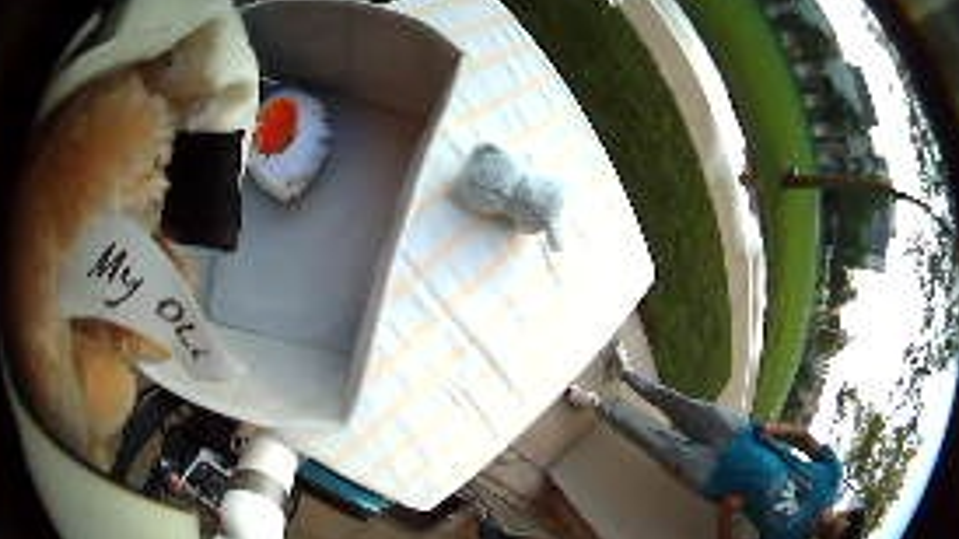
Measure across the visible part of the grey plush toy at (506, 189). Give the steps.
Physical size ≈ 13.2 cm
Endpoints: (462, 168), (559, 216)
Size in pixels = sqrt((559 - 462)^2 + (216 - 168)^2) = 108 px
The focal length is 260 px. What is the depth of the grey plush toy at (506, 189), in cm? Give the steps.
Depth = focal length * physical size / size in pixels = 260 * 13.2 / 108 = 31.8 cm
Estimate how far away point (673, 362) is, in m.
1.850
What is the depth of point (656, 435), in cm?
103.4
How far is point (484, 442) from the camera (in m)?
0.434
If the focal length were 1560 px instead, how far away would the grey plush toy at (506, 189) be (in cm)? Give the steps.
Depth = focal length * physical size / size in pixels = 1560 * 13.2 / 108 = 190.7 cm
